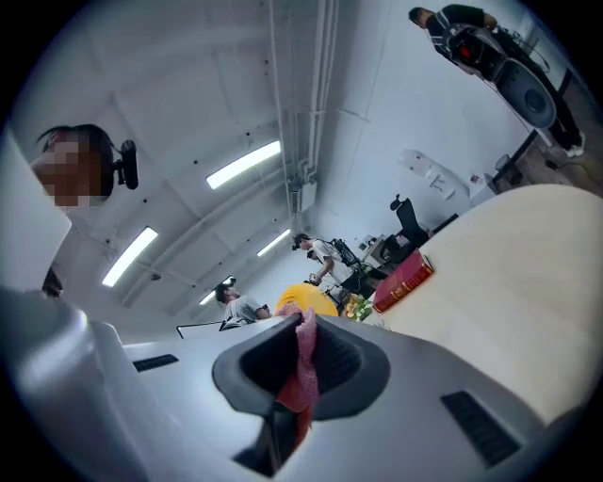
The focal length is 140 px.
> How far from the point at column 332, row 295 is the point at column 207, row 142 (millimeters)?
Roughly 5116 mm
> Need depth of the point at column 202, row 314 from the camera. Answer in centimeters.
Roughly 409.1 cm
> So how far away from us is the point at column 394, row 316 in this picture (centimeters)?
Roughly 41.0 cm
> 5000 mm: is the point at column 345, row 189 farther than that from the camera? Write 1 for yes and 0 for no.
0
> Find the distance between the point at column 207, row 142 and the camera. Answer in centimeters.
Roughly 177.8 cm
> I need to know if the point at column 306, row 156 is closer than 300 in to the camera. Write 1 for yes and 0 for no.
1
